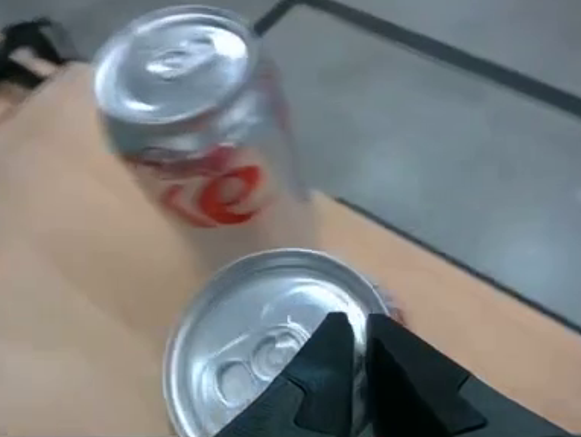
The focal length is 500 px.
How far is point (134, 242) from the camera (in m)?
0.281
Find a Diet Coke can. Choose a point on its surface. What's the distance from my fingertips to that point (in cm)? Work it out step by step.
Where the fingertips would meet: at (372, 341), depth ~ 10.9 cm
Diet Coke can: at (187, 82), depth ~ 15.7 cm
Forward = object depth - fingertip depth = 15.7 - 10.9 = 4.8 cm
Right of the fingertips ~ -5.4 cm
Down from the fingertips ~ -7.4 cm
Total distance = sqrt(forward**2 + right**2 + down**2) = sqrt(4.8**2 + (-5.4)**2 + (-7.4)**2) = 10.3 cm
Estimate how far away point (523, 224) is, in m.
1.342
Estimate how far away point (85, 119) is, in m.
0.331
